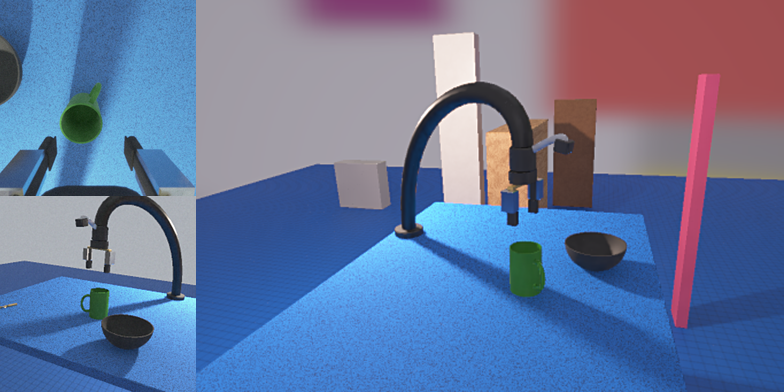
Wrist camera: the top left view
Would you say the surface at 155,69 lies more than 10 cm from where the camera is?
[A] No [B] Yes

B

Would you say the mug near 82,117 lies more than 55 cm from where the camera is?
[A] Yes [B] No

B

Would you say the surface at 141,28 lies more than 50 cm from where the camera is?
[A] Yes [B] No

B

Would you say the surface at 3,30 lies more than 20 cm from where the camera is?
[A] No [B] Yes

B

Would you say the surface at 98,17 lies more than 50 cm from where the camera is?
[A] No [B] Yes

A

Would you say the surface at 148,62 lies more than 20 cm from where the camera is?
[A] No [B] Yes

B

